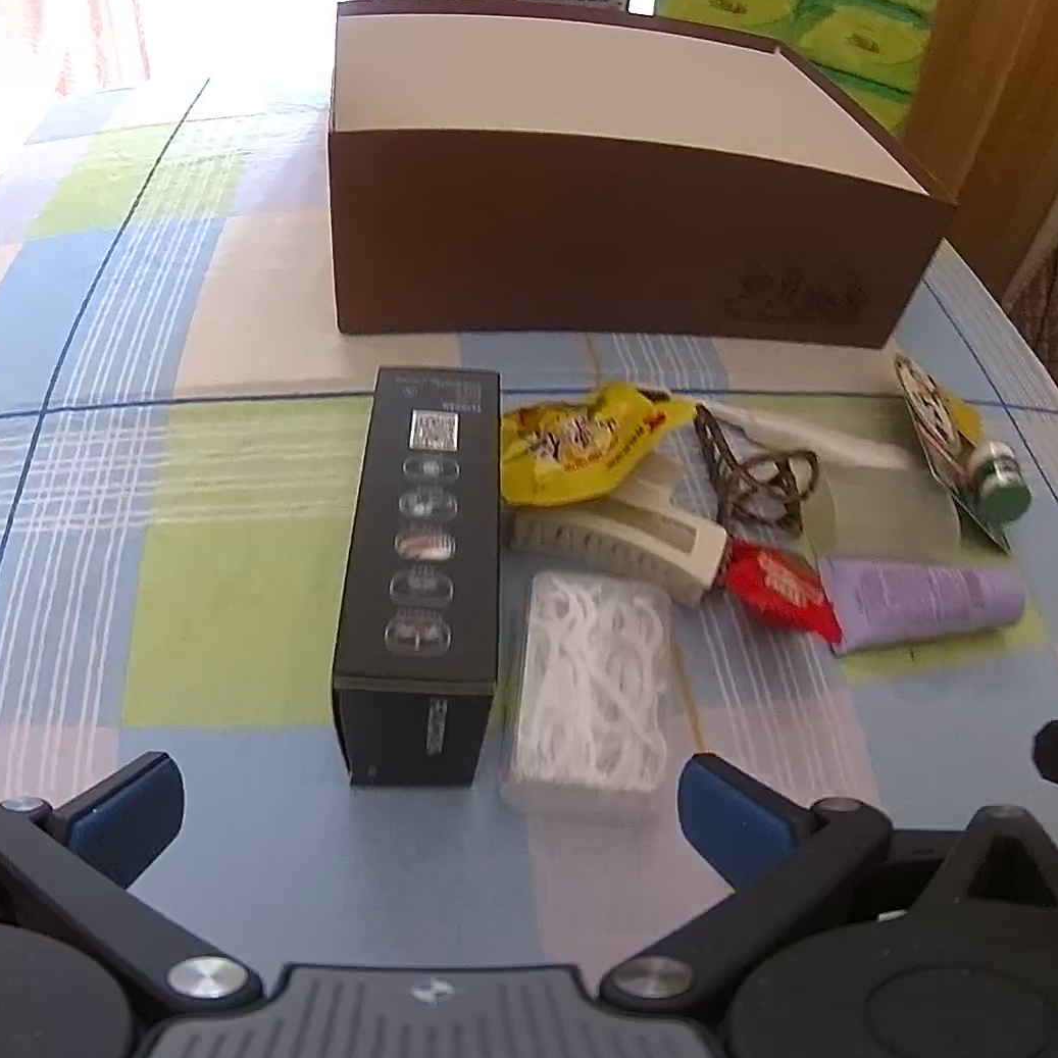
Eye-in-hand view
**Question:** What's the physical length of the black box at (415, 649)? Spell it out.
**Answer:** fourteen centimetres

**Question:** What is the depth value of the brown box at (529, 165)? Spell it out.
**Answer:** thirty centimetres

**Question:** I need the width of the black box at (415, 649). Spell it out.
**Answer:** four centimetres

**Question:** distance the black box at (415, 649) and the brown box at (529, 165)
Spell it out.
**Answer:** twenty-three centimetres

